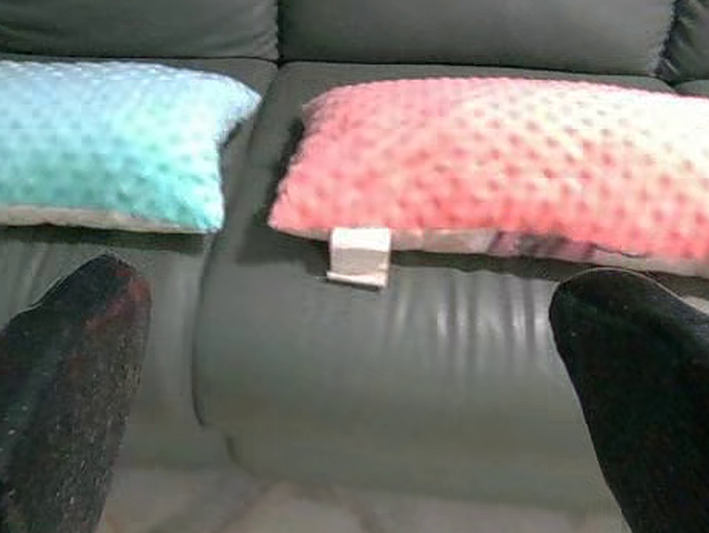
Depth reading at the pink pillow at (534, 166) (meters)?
About 0.483 m.
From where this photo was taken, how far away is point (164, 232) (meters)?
I'd say 0.508 m.
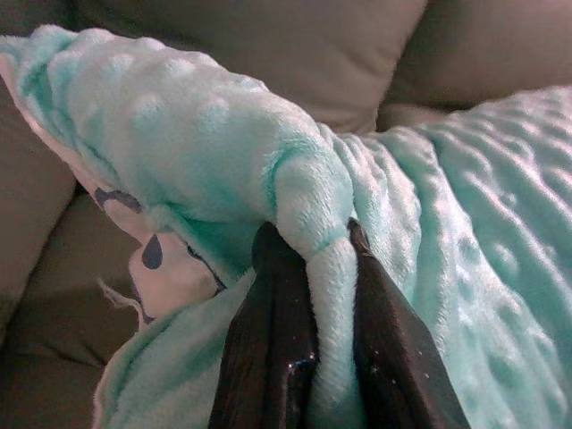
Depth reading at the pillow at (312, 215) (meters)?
About 0.072 m.
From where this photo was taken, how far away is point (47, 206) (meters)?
I'd say 0.426 m.
